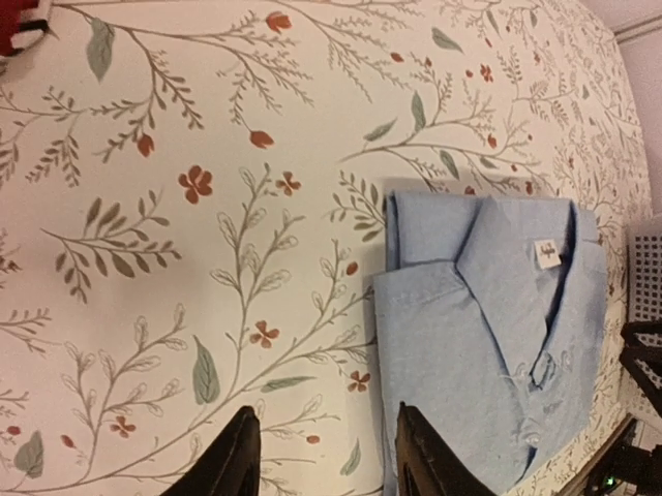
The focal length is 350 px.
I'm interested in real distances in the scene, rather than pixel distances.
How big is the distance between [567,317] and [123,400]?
28.9cm

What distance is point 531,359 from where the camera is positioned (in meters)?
0.204

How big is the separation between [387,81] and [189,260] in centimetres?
15.5

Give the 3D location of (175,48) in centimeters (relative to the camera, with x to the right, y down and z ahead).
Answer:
(-7.8, -10.0, 15.0)

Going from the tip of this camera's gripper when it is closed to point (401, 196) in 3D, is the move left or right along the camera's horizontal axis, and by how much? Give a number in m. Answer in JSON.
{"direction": "right", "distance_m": 0.040}

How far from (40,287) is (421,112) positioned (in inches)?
9.25

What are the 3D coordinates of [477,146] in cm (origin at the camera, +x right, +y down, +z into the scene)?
(10.8, -7.0, 23.2)

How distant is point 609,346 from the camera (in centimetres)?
34.2

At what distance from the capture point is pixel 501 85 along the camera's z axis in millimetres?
251

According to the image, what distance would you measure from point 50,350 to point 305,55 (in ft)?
0.663

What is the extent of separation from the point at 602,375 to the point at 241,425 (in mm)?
472

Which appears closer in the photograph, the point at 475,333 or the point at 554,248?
the point at 475,333

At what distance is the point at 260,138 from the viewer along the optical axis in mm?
168

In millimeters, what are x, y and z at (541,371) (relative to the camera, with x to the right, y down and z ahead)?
(154, 92, 210)

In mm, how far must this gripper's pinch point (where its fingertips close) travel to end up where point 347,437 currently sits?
110

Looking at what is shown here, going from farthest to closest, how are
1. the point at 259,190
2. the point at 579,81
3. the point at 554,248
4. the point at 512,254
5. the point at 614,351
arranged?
the point at 614,351, the point at 579,81, the point at 554,248, the point at 512,254, the point at 259,190

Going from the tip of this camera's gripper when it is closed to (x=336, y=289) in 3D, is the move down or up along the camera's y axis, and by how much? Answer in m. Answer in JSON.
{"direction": "up", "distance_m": 0.027}

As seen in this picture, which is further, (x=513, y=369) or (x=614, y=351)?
(x=614, y=351)

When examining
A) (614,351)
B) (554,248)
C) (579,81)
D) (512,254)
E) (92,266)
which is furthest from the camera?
(614,351)

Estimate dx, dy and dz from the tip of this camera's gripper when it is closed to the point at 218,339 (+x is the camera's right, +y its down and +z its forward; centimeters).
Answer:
(-5.2, -0.6, 6.4)

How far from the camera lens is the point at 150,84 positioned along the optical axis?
0.145 m

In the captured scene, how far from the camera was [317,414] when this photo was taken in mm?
177

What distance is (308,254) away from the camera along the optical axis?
178 millimetres

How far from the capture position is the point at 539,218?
219mm

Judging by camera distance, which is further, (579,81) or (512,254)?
(579,81)

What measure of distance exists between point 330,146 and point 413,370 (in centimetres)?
12.7

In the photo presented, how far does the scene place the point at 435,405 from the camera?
0.174 meters
